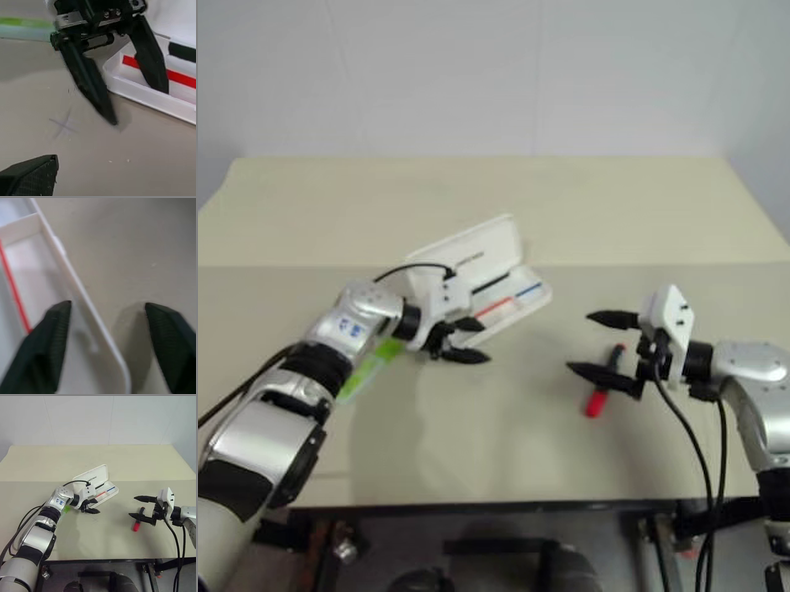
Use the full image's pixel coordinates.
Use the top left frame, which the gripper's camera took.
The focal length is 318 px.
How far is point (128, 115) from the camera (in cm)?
26.7
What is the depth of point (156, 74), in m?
0.271
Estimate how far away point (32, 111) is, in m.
0.262
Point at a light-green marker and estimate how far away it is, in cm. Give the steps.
Location: (17, 26)
Endpoints: (17, 39), (19, 18)
Apparent size = sqrt((19 - 17)^2 + (39 - 18)^2) = 21 px
Real size ≈ 2.3 cm
Distance = focal length * real size / apparent size = 318 * 2.3 / 21 = 34.8 cm
